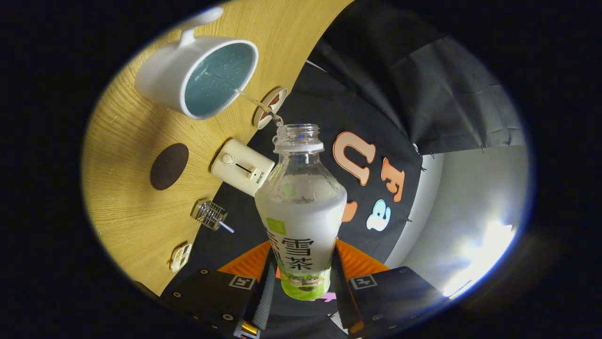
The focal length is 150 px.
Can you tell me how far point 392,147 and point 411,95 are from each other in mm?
475

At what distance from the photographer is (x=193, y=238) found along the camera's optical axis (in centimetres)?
48.6

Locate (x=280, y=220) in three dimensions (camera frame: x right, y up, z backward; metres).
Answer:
(-0.014, -0.029, -0.082)

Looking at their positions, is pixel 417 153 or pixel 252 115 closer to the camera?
pixel 252 115

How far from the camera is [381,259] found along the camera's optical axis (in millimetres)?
925

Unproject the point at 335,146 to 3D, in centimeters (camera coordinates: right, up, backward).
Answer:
(16.3, 17.9, -79.8)

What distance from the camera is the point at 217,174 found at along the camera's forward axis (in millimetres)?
373

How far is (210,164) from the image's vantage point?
0.370 metres

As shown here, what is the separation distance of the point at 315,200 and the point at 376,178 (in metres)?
0.938

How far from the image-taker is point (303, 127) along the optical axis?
86 millimetres

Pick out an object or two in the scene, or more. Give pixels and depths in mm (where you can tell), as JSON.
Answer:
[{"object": "white mug", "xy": [197, 77]}, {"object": "small white container", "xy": [181, 256]}, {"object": "dark round coaster", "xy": [169, 166]}, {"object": "round tin", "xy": [273, 103]}, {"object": "cream-coloured small appliance", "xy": [242, 166], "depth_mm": 384}, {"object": "wooden table", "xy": [127, 141]}]

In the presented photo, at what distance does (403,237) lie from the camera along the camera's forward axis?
1239 millimetres

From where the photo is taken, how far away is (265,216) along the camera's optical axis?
87 mm

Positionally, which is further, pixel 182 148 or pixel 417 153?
pixel 417 153

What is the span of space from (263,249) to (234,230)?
0.574 m

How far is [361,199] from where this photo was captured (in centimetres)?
83.8

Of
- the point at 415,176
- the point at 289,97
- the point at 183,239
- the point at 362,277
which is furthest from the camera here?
the point at 415,176

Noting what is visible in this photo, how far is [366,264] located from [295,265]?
5.3 centimetres
